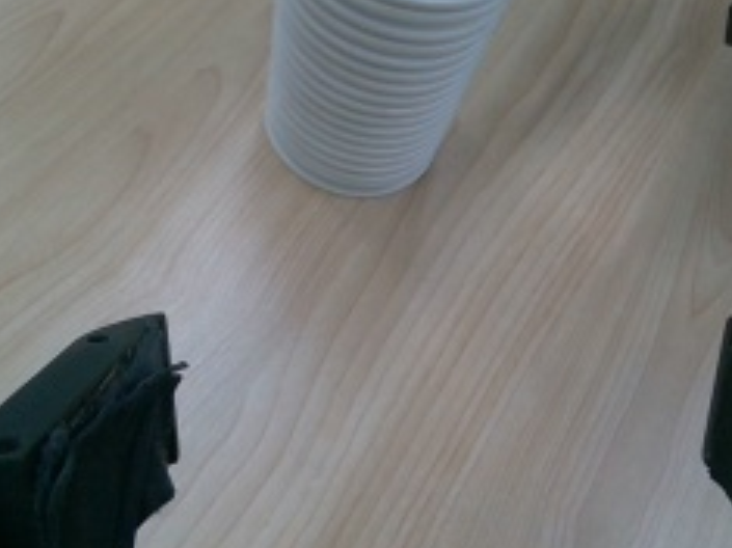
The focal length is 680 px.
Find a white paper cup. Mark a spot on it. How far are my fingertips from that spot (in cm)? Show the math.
Where the fingertips would meet: pixel (433, 354), depth ≈ 11.2 cm
White paper cup: pixel (381, 29), depth ≈ 19.4 cm
Ahead = object depth - fingertip depth = 19.4 - 11.2 = 8.2 cm
Right of the fingertips ≈ -0.8 cm
Down from the fingertips ≈ -9.2 cm
Total distance = sqrt(ahead^2 + right^2 + down^2) = sqrt(8.2^2 + (-0.8)^2 + (-9.2)^2) = 12.3 cm
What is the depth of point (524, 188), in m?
0.287
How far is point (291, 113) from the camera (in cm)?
24.3
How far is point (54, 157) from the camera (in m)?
0.247
